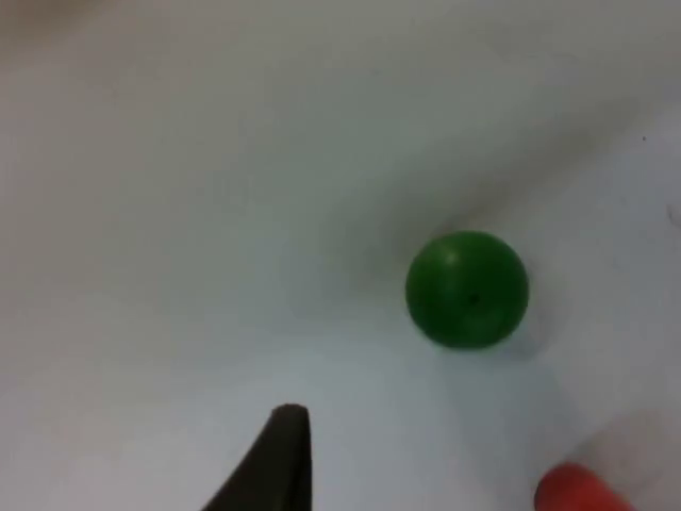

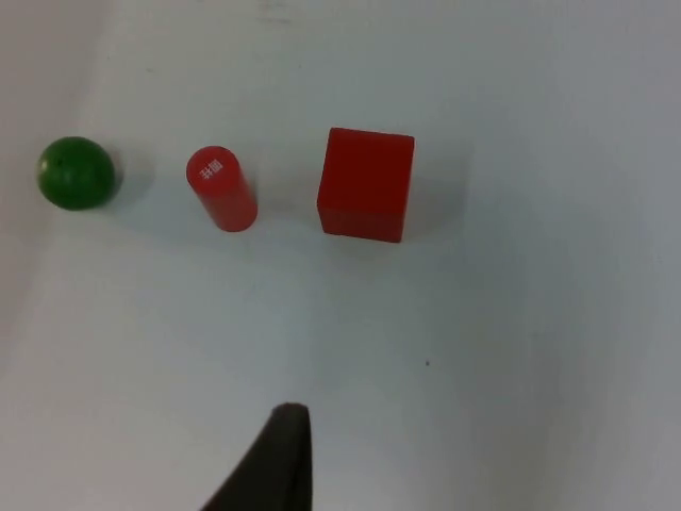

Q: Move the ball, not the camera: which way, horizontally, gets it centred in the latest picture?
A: Right.
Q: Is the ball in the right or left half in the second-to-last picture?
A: Right.
